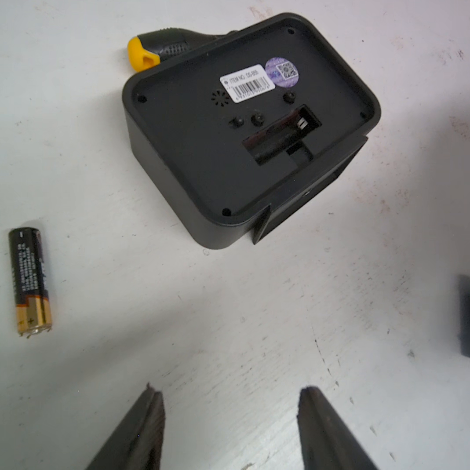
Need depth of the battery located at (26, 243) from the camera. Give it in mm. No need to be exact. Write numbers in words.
One hundred forty-nine millimetres.
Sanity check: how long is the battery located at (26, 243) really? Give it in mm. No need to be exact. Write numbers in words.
Fifty millimetres.
